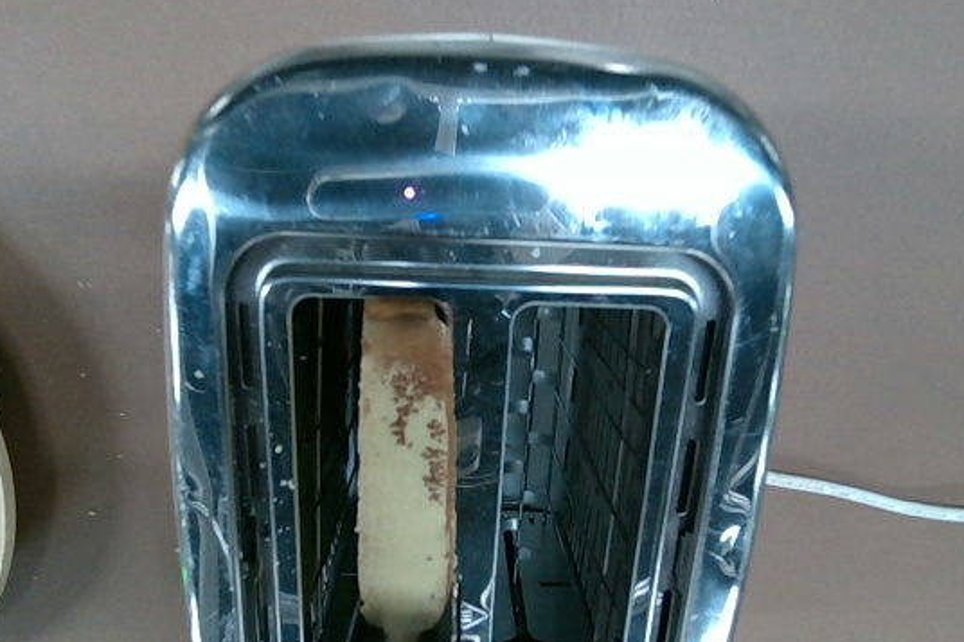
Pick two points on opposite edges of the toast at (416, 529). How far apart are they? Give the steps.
Actual size ≈ 1.9 cm
Opposite edges: (357, 529), (455, 529)
Size in pixels = 455 - 357 = 98 px
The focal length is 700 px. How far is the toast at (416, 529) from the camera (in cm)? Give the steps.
Distance from the camera = focal length × actual size / size in pixels = 700 × 1.9 / 98 = 13.6 cm
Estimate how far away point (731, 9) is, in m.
0.30
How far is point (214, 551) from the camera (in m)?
0.18
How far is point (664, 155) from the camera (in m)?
0.15
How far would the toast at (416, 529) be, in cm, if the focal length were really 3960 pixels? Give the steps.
Distance from the camera = focal length × actual size / size in pixels = 3960 × 1.9 / 98 = 76.8 cm
